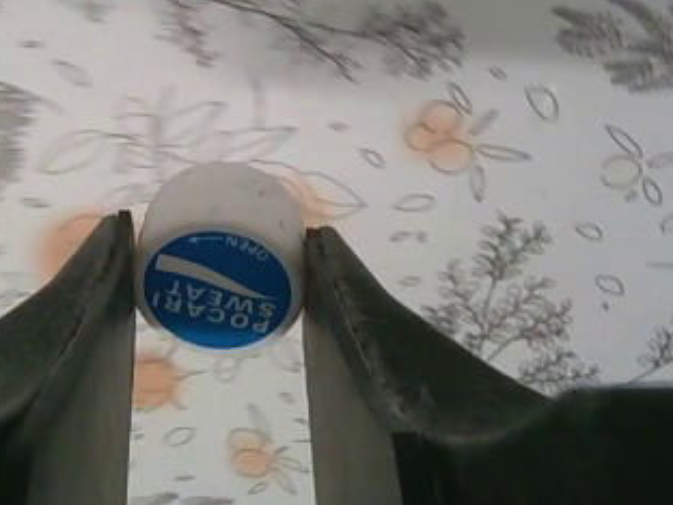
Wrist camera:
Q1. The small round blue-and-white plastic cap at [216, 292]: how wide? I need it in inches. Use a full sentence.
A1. The true width of the small round blue-and-white plastic cap at [216, 292] is 1.0 inches.

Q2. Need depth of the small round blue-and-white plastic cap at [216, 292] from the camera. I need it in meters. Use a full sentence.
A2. The distance from the camera to the small round blue-and-white plastic cap at [216, 292] is 0.131 meters.

